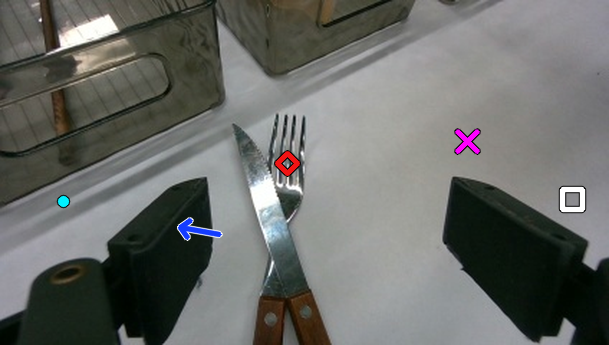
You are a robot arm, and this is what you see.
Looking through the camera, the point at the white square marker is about 21.0 centimetres away.
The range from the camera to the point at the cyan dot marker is 17.1 centimetres.
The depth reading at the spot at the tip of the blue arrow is 7.7 centimetres.
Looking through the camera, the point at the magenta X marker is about 22.2 centimetres away.
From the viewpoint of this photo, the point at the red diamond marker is 19.8 centimetres away.
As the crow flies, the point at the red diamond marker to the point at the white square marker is 19.5 centimetres.
